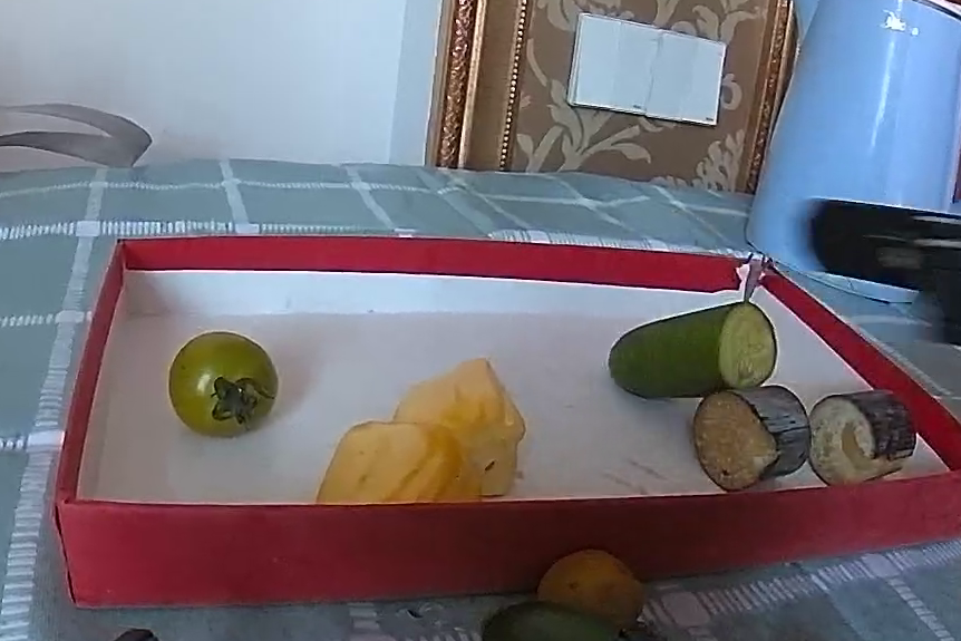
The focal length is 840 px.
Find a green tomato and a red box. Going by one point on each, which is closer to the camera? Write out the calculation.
Green tomato: at (220, 377), depth ≈ 24.9 cm
Red box: at (127, 553), depth ≈ 18.8 cm
Comparison: 18.8 < 24.9
Answer: red box
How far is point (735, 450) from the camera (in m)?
0.268
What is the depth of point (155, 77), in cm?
68.9
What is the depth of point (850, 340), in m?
0.335
